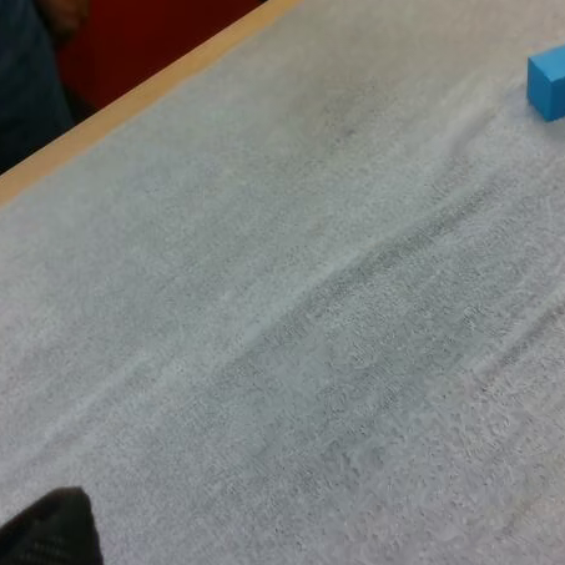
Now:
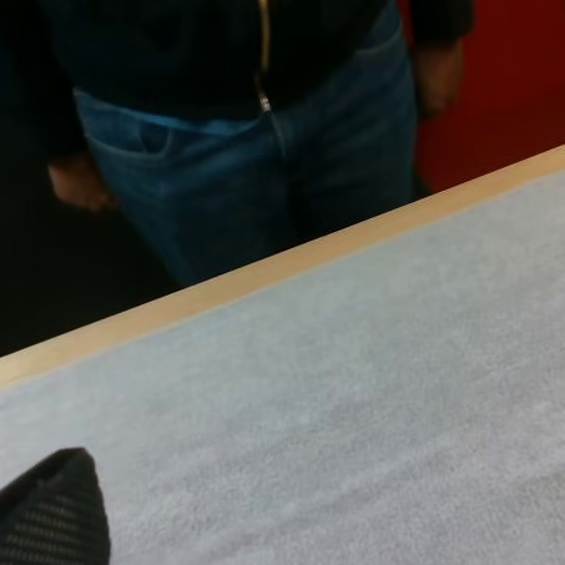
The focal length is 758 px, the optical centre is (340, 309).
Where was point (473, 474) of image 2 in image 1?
[174, 378]
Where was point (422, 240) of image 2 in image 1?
[82, 168]
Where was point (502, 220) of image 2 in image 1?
[158, 128]
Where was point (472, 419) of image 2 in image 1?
[164, 328]
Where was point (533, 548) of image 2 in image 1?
[239, 425]
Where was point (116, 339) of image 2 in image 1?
out of view
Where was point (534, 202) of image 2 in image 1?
[186, 104]
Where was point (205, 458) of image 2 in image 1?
out of view
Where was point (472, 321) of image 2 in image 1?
[147, 234]
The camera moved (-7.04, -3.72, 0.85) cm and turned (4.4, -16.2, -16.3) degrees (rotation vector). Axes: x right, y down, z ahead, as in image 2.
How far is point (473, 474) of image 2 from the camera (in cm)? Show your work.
Same point in image 1: (174, 378)
Lens distortion: small
Corrected for the turn = (174, 378) rotated by (-4.4, 16.2, 16.3) degrees = (367, 416)
Disparity in x = 367 − 473 = -106 px
Pixels from centre = 367 − 340 = 27 px
Depth = (focal length × move right − pixels from centre × move ahead) / disparity = (758 × (-7.04) − 27 × 0.85) / (-106) = (-5336.32 − 22.95) / (-106) = -5359.27 / (-106) = 50.6 cm
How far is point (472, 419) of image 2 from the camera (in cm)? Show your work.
Same point in image 1: (164, 328)
Lens distortion: small
Corrected for the turn = (164, 328) rotated by (-4.4, 16.2, 16.3) degrees = (372, 366)
Disparity in x = 372 − 472 = -100 px
Pixels from centre = 372 − 340 = 32 px
Depth = (focal length × move right − pixels from centre × move ahead) / disparity = (758 × (-7.04) − 32 × 0.85) / (-100) = (-5336.32 − 27.2) / (-100) = -5363.52 / (-100) = 53.6 cm
